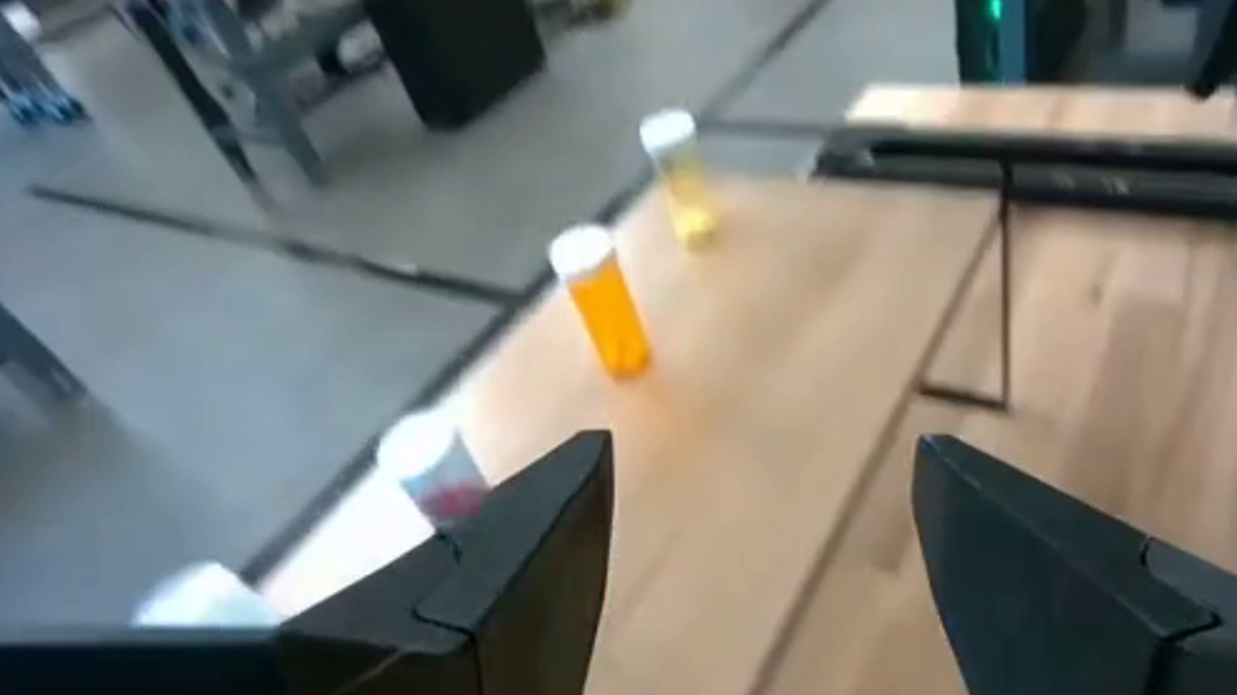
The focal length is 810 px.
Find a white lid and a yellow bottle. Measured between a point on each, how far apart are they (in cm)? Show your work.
White lid: pixel (581, 248), depth ≈ 32.4 cm
Yellow bottle: pixel (668, 141), depth ≈ 38.3 cm
Difference in the image plane ≈ 6.5 cm
Depth difference = 38.3 - 32.4 = 5.9 cm
Distance = √(difference in the image plane² + depth difference²) = √(6.5² + 5.9²) = 8.8 cm
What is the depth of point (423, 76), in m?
3.044
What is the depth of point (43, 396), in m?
2.451
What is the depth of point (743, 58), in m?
3.020
